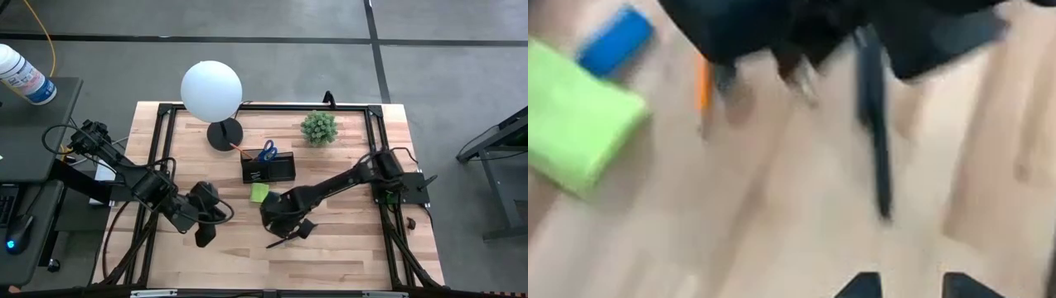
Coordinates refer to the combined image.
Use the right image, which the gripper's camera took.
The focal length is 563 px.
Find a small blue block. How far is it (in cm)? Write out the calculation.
Pixel: (615, 40)
Opposite edges: (590, 70), (645, 16)
Apparent span = √((645 - 590)² + (70 - 16)²) = 77 px
Physical span ≈ 4.9 cm
Depth = focal length · physical span / apparent span = 563 · 4.9 / 77 = 35.8 cm
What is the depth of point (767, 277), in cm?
33.4
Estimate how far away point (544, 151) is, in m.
0.296
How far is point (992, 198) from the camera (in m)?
0.416
